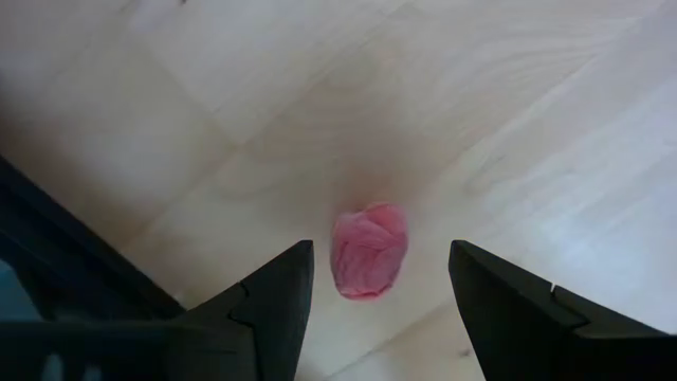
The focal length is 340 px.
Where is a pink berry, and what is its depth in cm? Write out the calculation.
Location: (369, 251)
Endpoints: (369, 206), (369, 298)
Span in the image = 298 - 206 = 92 px
Real span: about 2.8 cm
Distance = focal length * real span / span in the image = 340 * 2.8 / 92 = 10.3 cm
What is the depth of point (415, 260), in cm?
12.8
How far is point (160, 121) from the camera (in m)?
0.105
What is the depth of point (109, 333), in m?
0.034
